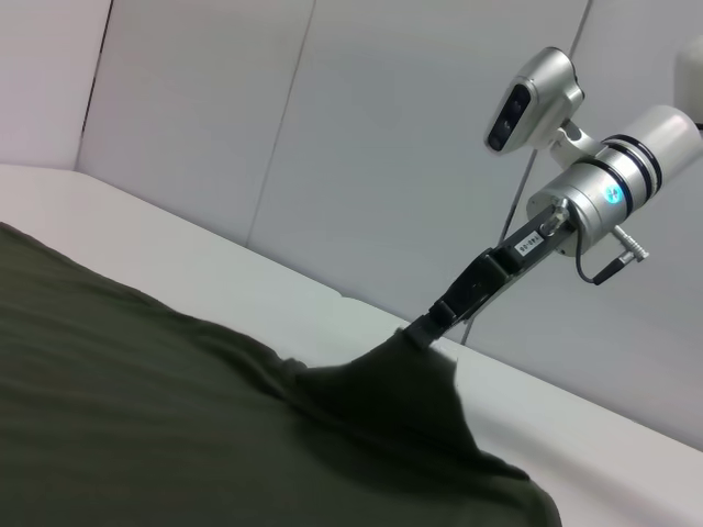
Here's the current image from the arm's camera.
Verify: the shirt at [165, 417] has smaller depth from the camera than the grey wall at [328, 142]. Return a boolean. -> True
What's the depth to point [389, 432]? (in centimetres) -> 54.1
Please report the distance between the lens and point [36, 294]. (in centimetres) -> 60.8
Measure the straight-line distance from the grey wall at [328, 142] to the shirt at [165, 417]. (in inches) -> 23.2
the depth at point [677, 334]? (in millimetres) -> 789
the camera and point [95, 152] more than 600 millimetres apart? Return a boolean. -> True
